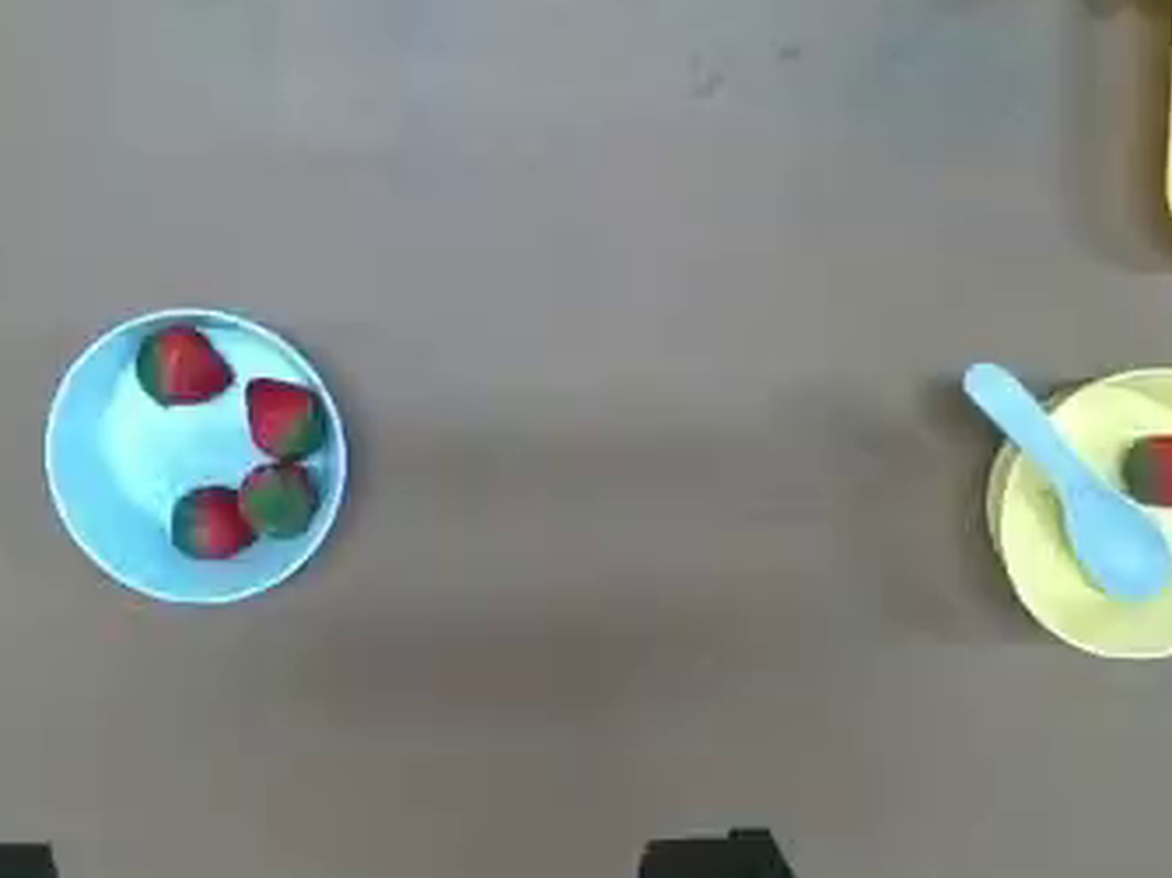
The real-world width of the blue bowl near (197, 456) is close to 12 centimeters.
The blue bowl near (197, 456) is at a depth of 58 centimeters.
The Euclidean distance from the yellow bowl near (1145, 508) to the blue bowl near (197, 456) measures 40 centimeters.
